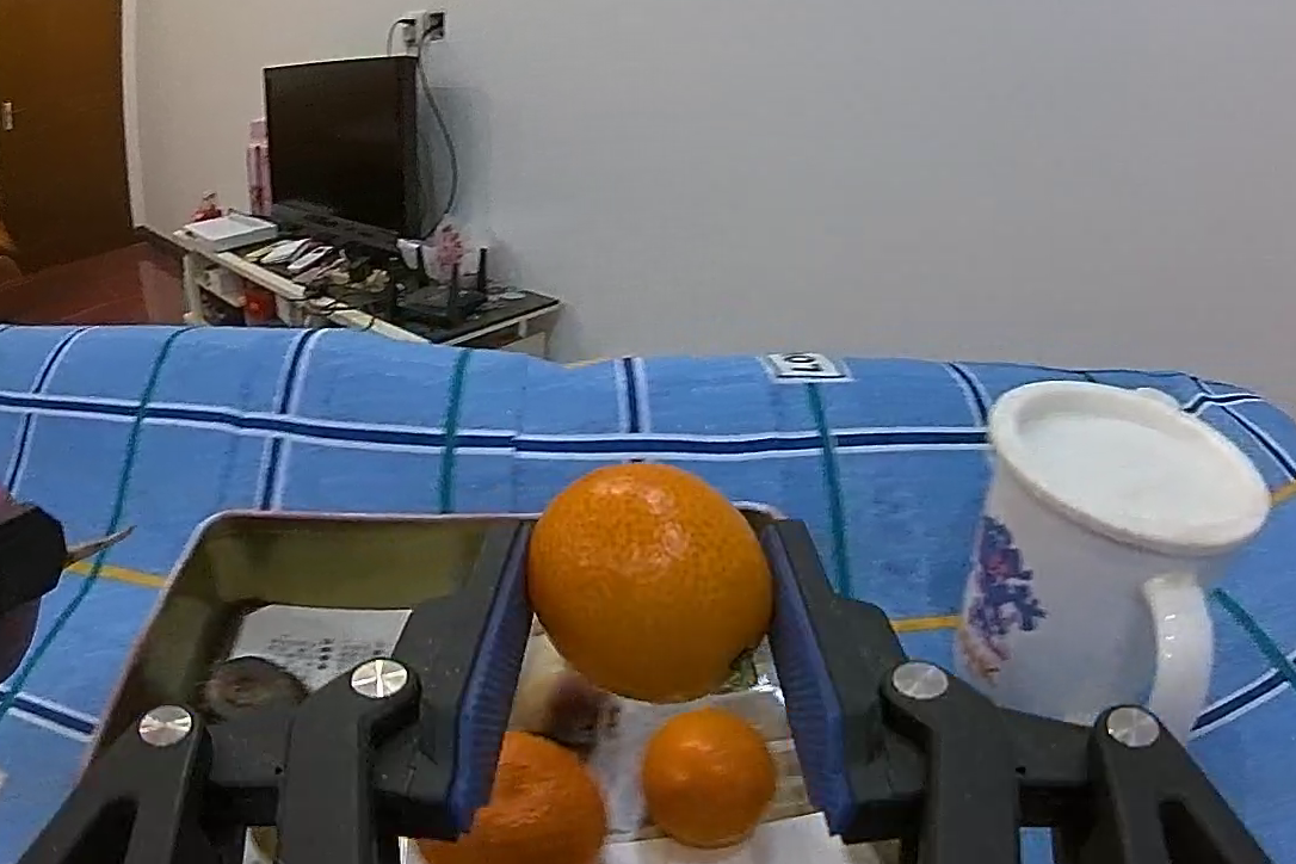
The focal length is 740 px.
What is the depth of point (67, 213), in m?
3.21
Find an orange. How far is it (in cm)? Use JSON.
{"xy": [649, 581], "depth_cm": 10.1}
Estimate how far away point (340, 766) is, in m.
0.06
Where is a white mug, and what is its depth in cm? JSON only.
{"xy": [1121, 506], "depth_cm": 16.4}
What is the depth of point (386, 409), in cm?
29.5
